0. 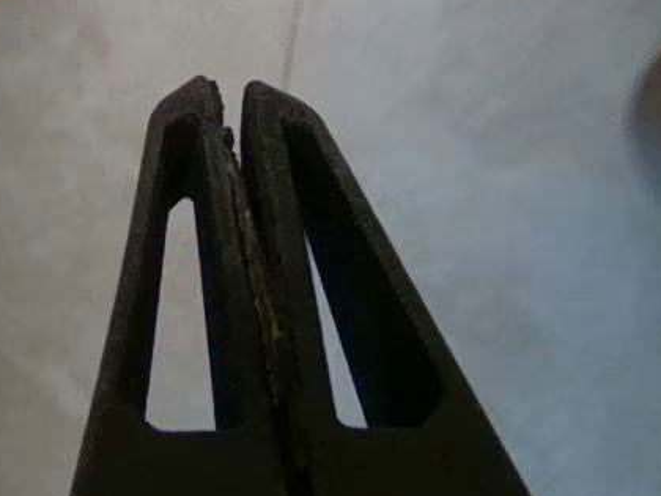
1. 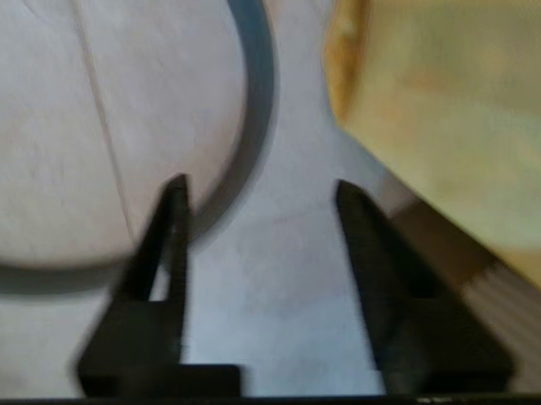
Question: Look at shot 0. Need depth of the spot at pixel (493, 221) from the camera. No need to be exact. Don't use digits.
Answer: six hundred sixty-seven millimetres

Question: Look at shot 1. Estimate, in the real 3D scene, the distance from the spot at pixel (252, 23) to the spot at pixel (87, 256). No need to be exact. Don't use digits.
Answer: one hundred ninety-two millimetres

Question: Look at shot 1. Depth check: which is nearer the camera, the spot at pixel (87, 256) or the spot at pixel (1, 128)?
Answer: the spot at pixel (1, 128)

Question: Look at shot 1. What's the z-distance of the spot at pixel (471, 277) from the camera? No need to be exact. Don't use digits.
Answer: two hundred ninety-one millimetres

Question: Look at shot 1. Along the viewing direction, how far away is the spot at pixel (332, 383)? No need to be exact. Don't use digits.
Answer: five hundred sixteen millimetres

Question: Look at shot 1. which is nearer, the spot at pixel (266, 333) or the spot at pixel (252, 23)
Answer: the spot at pixel (252, 23)

